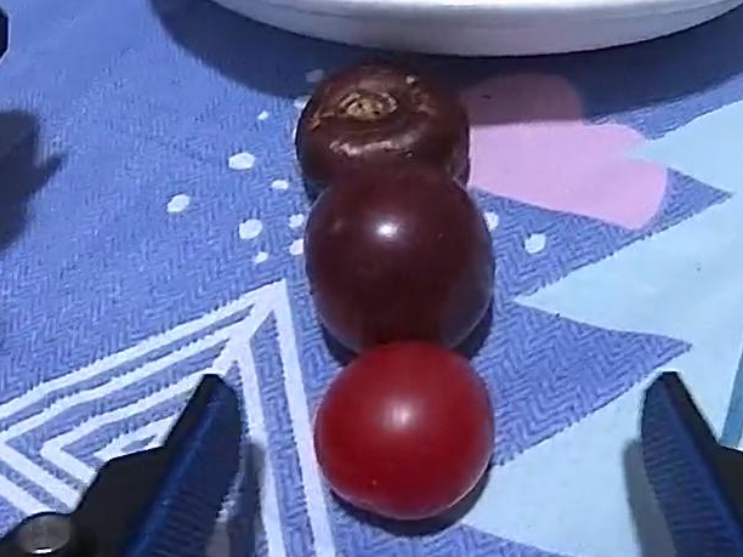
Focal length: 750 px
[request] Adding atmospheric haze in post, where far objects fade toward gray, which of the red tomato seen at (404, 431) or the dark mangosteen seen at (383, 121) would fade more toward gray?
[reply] the dark mangosteen
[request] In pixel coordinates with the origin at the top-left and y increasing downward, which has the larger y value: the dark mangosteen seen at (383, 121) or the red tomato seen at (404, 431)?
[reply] the red tomato
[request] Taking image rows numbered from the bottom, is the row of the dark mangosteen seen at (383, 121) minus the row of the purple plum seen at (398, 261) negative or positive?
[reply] positive
